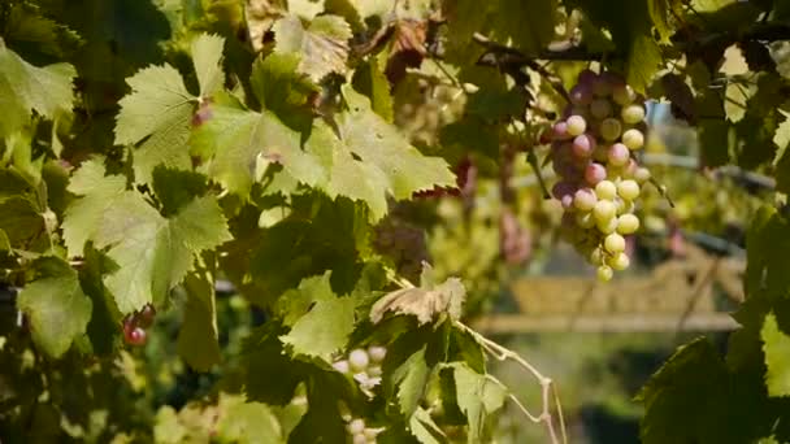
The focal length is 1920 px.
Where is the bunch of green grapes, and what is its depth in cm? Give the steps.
Position in the image: (600, 169)
Opposite edges: (600, 278), (603, 73)
Apparent span = √((603 - 600)² + (278 - 73)²) = 205 px
True span ≈ 17.1 cm
Depth = focal length × true span / apparent span = 1920 × 17.1 / 205 = 160.2 cm
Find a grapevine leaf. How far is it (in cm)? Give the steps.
Position in the image: (389, 151)
Opposite edges: (343, 96), (451, 186)
Apparent span = √((451 - 343)² + (186 - 96)²) = 141 px
True span ≈ 11.3 cm
Depth = focal length × true span / apparent span = 1920 × 11.3 / 141 = 153.9 cm
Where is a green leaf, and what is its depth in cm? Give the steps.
Position in the image: (156, 120)
Opposite edges: (148, 182), (157, 66)
Apparent span = √((157 - 148)² + (182 - 66)²) = 116 px
True span ≈ 9.2 cm
Depth = focal length × true span / apparent span = 1920 × 9.2 / 116 = 152.3 cm
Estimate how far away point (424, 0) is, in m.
1.797
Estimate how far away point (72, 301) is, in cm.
150.2
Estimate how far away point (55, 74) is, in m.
1.520
